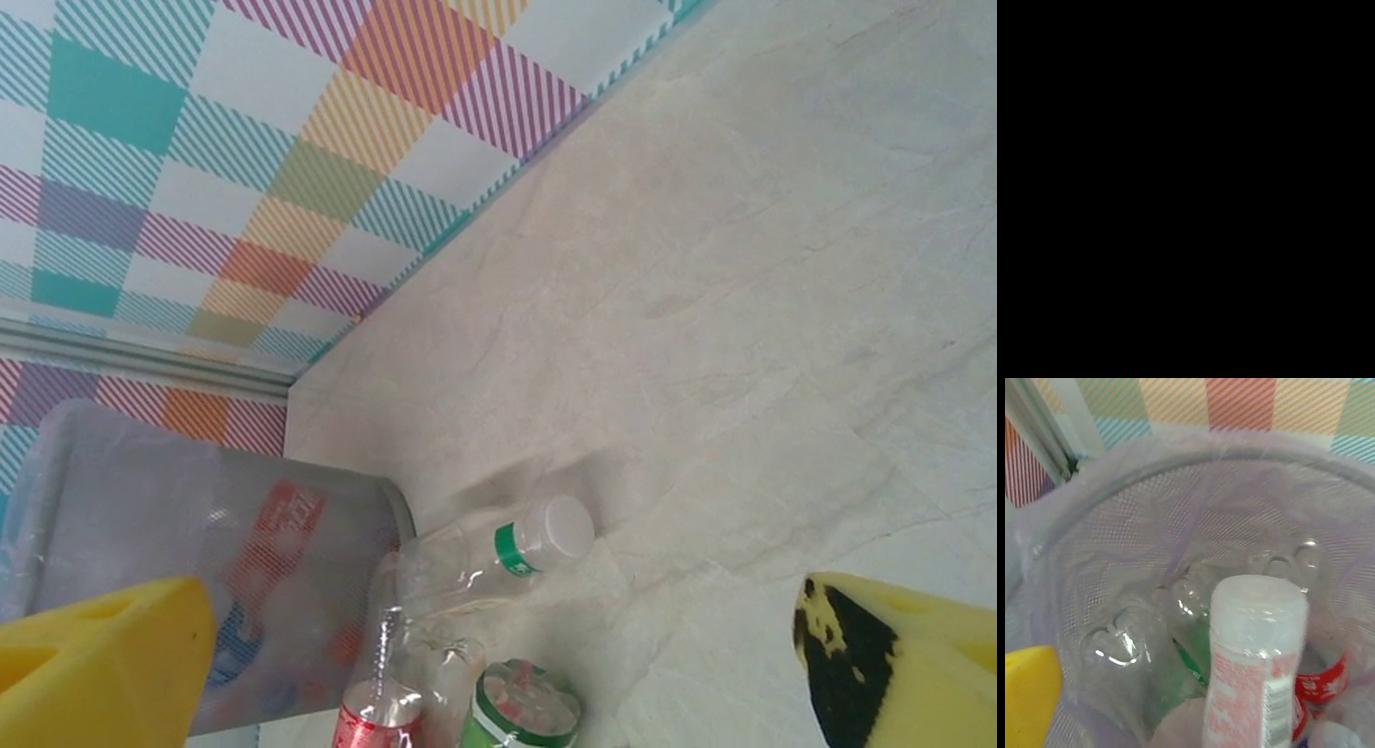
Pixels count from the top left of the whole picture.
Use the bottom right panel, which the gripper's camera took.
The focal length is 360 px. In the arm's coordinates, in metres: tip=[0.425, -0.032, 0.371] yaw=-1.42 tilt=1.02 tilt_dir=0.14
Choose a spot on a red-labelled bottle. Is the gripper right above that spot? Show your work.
Red-labelled bottle: at (1255, 646)
Where the gripper would land: (1228, 713)
Error right in the picture ~ 0.014 m
Error up in the picture ~ 0.030 m
Picture right, in the arm's axes = (cos(yaw), sin(yaw)) = (cos(-1.42), sin(-1.42)) = (0.150, -0.989)
Picture up, in the arm's axes = (-sin(yaw), cos(yaw)) = (0.989, 0.150)
Move = error right * picture right + error up * picture up = 0.014 * (0.150, -0.989) + 0.030 * (0.989, 0.150) = (0.032, -0.009) m
Target = tip + move = (0.425, -0.032) + (0.032, -0.009) = (0.457, -0.041) m
Distance to move = sqrt(0.032**2 + (-0.009)**2) = 0.033 m
Lined up (within 0.02 m)? 0.033 >= 0.02, so no
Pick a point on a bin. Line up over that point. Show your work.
Bin: at (1241, 462)
Where the gripper would land: (1228, 713)
Error right in the picture ~ 0.009 m
Error up in the picture ~ 0.134 m
Picture right, in the arm's axes = (cos(yaw), sin(yaw)) = (cos(-1.42), sin(-1.42)) = (0.150, -0.989)
Picture up, in the arm's axes = (-sin(yaw), cos(yaw)) = (0.989, 0.150)
Move = error right * picture right + error up * picture up = 0.009 * (0.150, -0.989) + 0.134 * (0.989, 0.150) = (0.134, 0.011) m
Target = tip + move = (0.425, -0.032) + (0.134, 0.011) = (0.559, -0.021) m
Distance to move = sqrt(0.134**2 + 0.011**2) = 0.134 m
Already lined up (within 0.02 m)? 0.134 >= 0.02, so no
